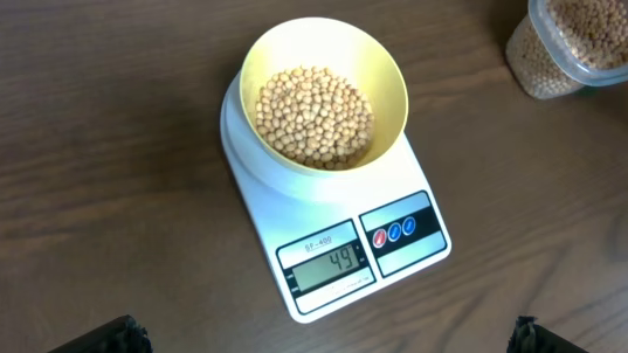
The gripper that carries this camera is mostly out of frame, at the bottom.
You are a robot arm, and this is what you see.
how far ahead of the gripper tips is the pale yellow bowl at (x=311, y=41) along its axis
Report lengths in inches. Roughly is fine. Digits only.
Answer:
10
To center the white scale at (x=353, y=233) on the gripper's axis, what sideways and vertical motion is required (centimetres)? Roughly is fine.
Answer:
right 2, then down 8
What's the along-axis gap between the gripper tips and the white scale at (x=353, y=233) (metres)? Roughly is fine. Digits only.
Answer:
0.20
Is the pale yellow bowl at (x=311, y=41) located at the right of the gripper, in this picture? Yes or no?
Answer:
No.
